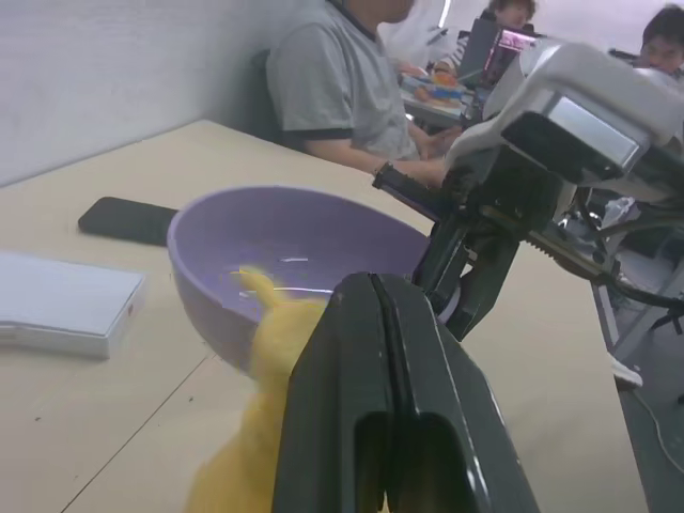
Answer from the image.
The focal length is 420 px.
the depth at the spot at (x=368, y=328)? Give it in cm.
about 6.9 centimeters
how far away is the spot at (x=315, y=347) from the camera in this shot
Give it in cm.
about 7.0 centimeters
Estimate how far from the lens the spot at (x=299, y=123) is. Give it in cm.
about 86.1 centimeters
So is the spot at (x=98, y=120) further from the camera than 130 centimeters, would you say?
no
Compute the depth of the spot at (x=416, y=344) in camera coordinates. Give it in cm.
about 6.5 centimeters
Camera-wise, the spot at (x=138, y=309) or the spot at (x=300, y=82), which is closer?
the spot at (x=138, y=309)
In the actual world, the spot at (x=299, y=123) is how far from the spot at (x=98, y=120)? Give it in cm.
about 37.5 centimeters
